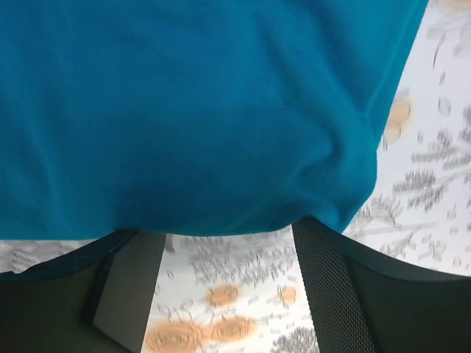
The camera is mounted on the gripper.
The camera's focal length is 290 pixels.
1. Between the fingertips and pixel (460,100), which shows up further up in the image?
Pixel (460,100)
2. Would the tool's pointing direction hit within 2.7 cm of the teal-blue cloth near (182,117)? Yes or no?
No
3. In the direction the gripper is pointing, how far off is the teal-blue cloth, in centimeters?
1.1 cm
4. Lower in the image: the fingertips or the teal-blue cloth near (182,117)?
The fingertips
